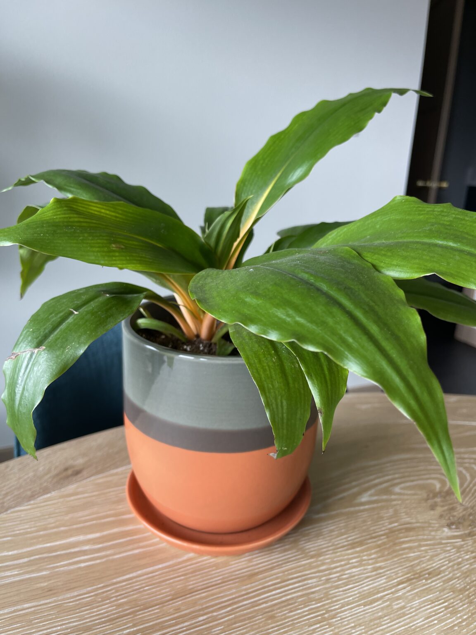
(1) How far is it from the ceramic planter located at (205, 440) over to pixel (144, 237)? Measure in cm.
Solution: 16.5 centimeters.
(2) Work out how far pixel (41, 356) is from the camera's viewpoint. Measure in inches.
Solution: 18.6 inches.
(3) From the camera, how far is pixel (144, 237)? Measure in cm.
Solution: 48.7 centimeters.
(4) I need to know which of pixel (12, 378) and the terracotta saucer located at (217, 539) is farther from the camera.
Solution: The terracotta saucer located at (217, 539).
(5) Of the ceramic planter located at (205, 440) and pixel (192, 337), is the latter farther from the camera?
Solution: Yes.
